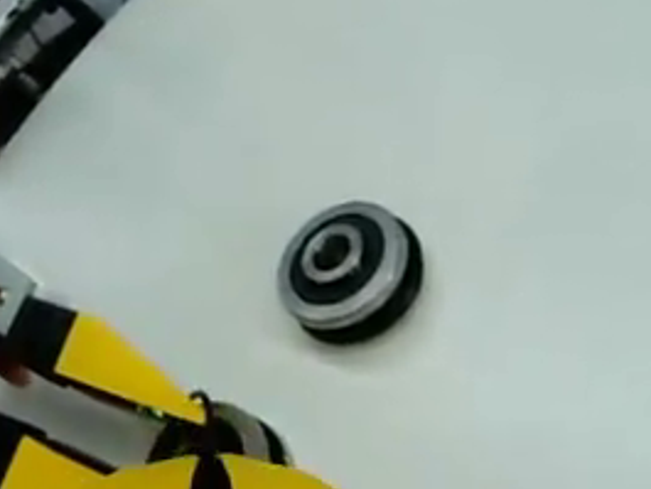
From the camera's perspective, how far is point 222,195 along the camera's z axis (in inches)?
9.33

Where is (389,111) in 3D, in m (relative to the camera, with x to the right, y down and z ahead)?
(0.028, -0.054, 0.210)

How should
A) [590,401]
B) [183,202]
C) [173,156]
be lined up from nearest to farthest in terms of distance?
1. [590,401]
2. [183,202]
3. [173,156]

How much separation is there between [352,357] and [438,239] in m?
0.04

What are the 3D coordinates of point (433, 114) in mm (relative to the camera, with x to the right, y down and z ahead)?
(44, -49, 196)

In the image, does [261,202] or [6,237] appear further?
[6,237]

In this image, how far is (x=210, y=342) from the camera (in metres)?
0.18

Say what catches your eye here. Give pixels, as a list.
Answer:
- dark rubber ring (296, 281)

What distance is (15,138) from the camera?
0.54 metres

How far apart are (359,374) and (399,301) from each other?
0.02 m

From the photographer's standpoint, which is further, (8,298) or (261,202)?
(261,202)

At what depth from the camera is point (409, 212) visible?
17.6 cm

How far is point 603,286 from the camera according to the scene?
0.412 feet

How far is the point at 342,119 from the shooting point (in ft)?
0.73

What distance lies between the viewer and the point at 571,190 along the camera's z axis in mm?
146

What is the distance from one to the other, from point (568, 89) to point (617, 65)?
23 mm

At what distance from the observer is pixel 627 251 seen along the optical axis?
0.13 metres

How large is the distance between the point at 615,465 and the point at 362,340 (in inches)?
3.28
